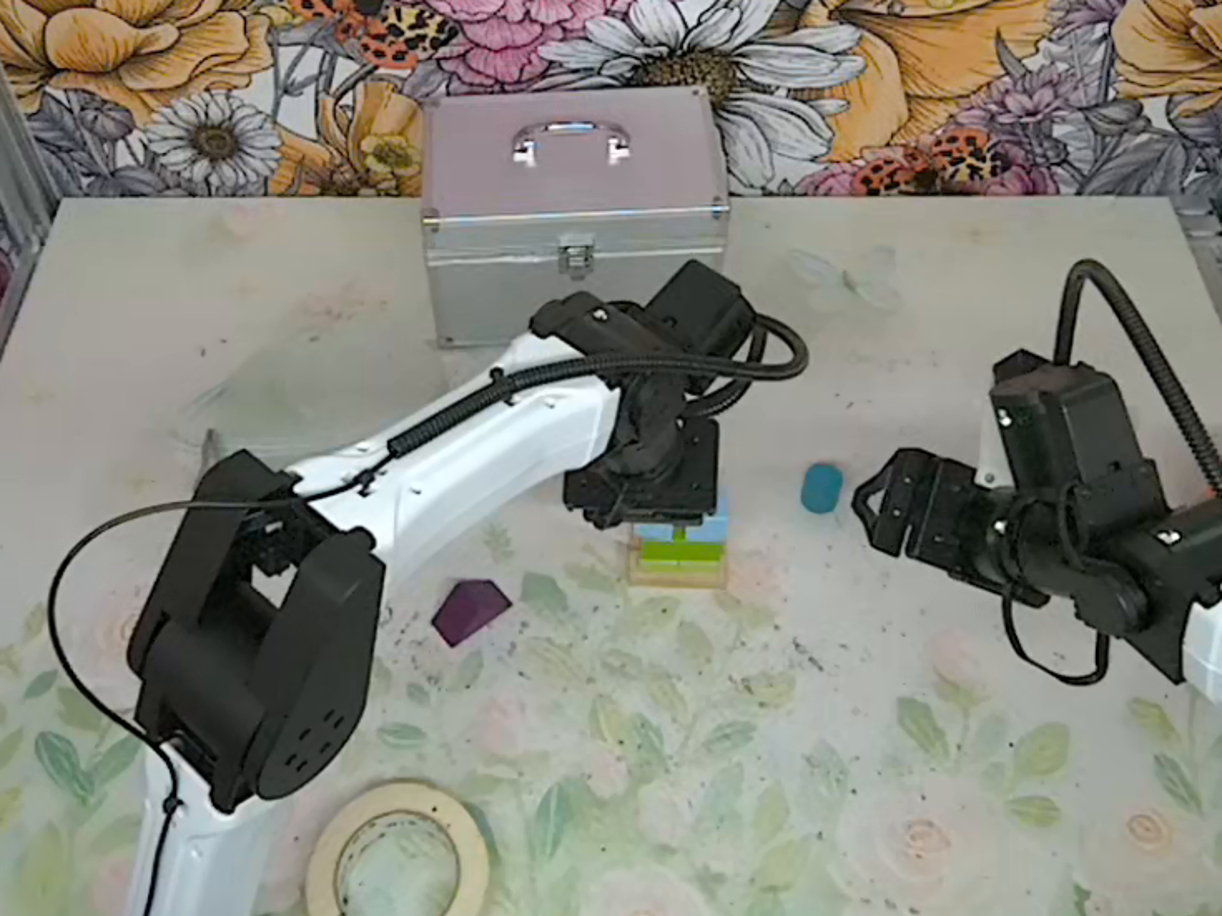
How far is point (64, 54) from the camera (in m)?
1.122
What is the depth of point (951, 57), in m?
1.144
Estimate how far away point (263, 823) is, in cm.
58.6
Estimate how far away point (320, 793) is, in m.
0.873
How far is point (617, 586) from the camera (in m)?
0.975
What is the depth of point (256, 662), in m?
0.530
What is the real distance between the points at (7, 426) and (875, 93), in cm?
81.9
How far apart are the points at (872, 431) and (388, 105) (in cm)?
53.0
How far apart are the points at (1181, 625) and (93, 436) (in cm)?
83.3
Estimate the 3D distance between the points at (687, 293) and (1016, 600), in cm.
26.3
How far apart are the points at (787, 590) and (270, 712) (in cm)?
53.9
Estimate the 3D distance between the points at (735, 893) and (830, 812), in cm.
8.7
